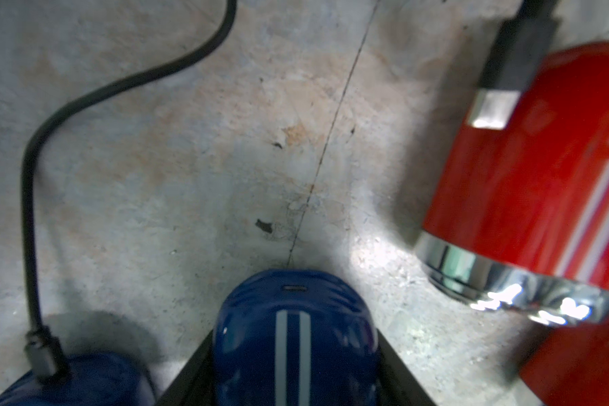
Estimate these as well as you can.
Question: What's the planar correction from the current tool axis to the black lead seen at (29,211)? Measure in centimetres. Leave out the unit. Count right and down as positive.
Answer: -9.4, -5.1

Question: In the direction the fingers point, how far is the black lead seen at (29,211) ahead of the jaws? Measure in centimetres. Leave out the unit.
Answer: 0.9

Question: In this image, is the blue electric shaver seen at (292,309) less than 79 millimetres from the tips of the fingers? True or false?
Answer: True.

